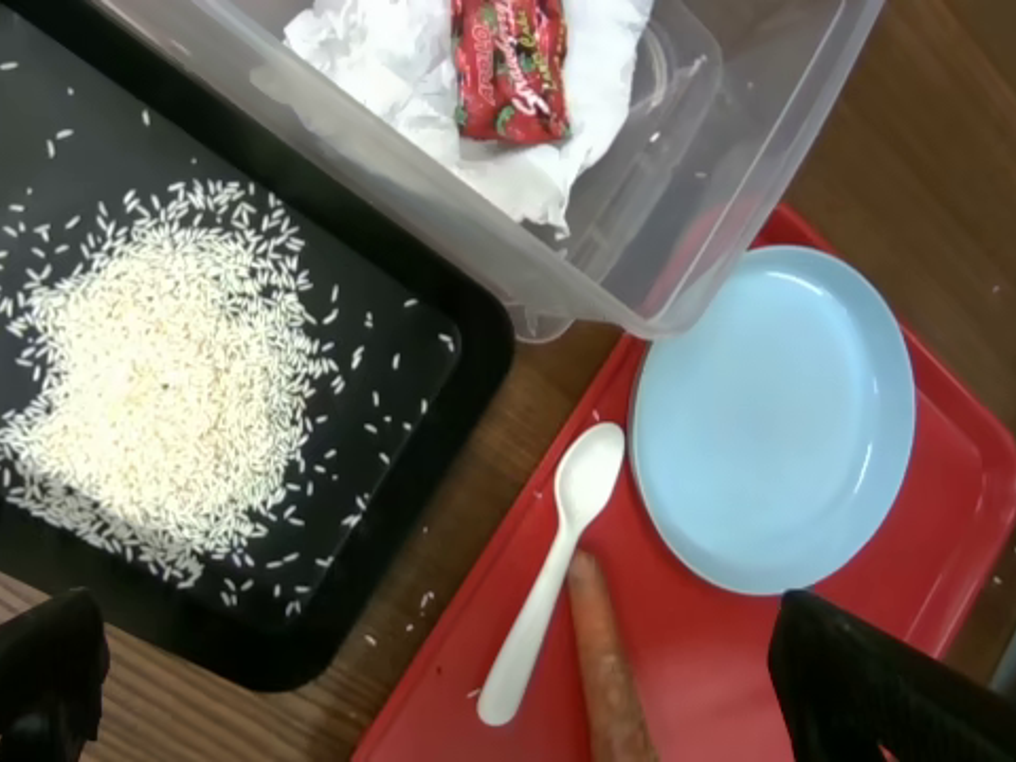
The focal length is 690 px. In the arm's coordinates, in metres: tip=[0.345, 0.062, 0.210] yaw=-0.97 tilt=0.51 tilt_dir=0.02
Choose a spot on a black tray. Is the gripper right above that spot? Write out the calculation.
Black tray: pixel (398, 443)
Going straight down, the gripper lands at: (295, 440)
Gap right in the picture ≈ 0.047 m
Gap up in the picture ≈ -0.003 m
Picture right, in the arm's axes = (cos(yaw), sin(yaw)) = (cos(-0.97), sin(-0.97)) = (0.565, -0.825)
Picture up, in the arm's axes = (-sin(yaw), cos(yaw)) = (0.825, 0.565)
Move = gap right × picture right + gap up × picture up = 0.047 × (0.565, -0.825) + (-0.003) × (0.825, 0.565) = (0.024, -0.040) m
Goal = tip + move = (0.345, 0.062) + (0.024, -0.040) = (0.369, 0.022) m
Length of the move = √(0.024² + (-0.040)²) = 0.047 m
Lined up (within 0.02 m)? 0.047 ≥ 0.02, so no
